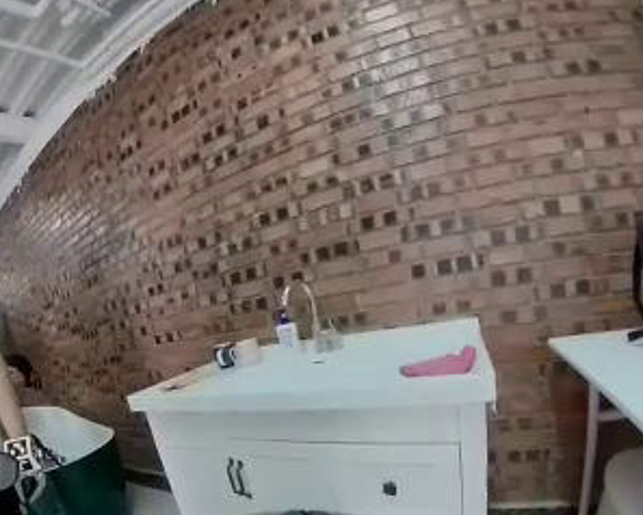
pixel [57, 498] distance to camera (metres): 0.985
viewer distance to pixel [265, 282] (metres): 1.252
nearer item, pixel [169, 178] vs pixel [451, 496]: pixel [451, 496]
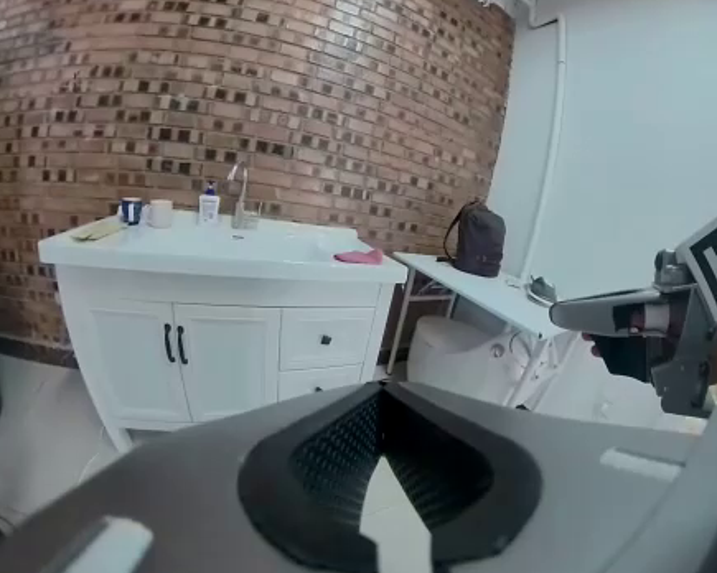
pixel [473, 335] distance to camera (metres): 1.155
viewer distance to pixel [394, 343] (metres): 1.438
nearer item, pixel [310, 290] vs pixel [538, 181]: pixel [310, 290]
